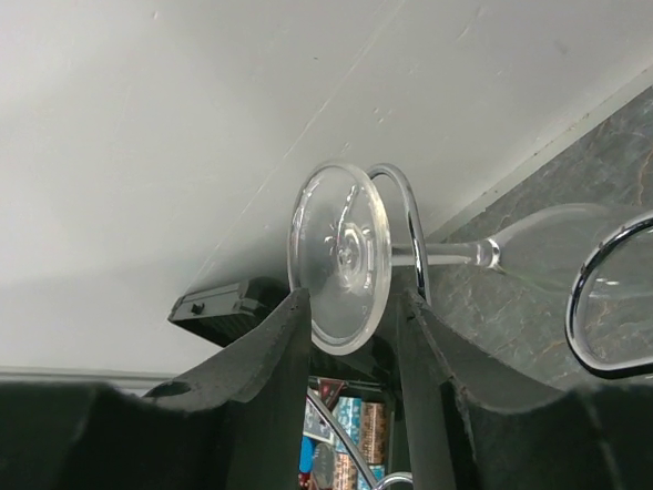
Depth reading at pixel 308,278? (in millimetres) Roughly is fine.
~193 millimeters

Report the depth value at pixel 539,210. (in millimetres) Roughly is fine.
~495 millimeters

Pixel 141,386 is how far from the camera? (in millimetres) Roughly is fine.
~1035 millimeters

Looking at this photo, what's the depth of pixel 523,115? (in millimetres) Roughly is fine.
~470 millimeters

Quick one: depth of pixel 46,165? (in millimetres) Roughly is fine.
~494 millimeters

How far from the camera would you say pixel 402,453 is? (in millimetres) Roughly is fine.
~554 millimeters

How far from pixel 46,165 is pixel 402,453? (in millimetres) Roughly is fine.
~494 millimeters

